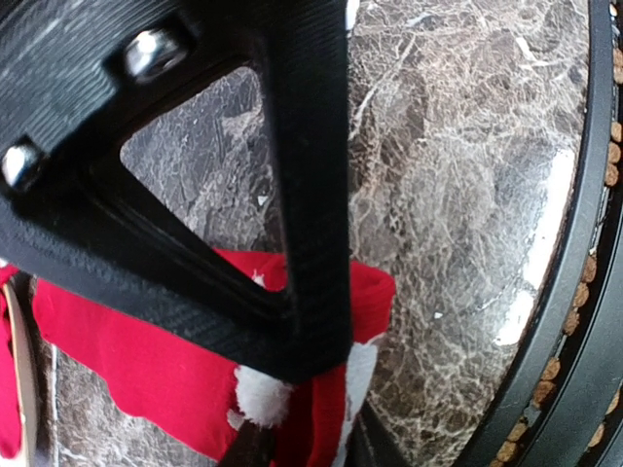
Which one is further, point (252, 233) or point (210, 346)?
point (252, 233)

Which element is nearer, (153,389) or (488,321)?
(488,321)

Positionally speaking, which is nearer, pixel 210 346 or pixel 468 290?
pixel 210 346

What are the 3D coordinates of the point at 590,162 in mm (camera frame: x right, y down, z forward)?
(92, -23, 78)

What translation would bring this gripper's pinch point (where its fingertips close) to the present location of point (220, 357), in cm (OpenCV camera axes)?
(-3.1, -0.9, 1.8)

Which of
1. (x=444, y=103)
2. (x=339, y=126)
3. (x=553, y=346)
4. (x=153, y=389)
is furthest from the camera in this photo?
(x=153, y=389)

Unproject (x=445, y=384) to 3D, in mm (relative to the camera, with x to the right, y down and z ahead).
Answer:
(42, 45, 87)

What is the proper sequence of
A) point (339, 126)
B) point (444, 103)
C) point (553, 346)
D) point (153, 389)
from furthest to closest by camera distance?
point (153, 389), point (444, 103), point (553, 346), point (339, 126)

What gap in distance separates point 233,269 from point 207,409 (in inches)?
2.87

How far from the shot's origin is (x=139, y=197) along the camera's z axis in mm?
62

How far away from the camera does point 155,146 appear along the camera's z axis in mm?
148

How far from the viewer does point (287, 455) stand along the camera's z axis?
2.85 inches

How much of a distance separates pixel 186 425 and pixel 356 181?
0.368 feet

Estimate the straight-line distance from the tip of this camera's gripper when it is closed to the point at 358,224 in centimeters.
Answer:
5.9

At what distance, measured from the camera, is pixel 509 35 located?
9.3 cm

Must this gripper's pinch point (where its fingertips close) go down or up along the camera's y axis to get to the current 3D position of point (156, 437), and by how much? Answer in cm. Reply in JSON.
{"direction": "down", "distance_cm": 4.1}

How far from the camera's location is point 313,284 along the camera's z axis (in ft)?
0.173

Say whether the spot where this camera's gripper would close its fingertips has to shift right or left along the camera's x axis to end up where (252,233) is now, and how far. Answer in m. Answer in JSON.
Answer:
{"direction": "left", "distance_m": 0.020}

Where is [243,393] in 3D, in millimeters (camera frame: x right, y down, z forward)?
(-14, 38, 72)

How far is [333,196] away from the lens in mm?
45

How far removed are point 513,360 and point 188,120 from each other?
15.8 cm

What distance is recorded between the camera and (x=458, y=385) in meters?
0.085

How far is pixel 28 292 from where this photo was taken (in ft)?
0.615

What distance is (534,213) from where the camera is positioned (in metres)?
0.084

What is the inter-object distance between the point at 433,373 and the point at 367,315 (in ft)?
0.124

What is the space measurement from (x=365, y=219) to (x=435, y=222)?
0.022 meters

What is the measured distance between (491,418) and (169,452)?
13.0 cm
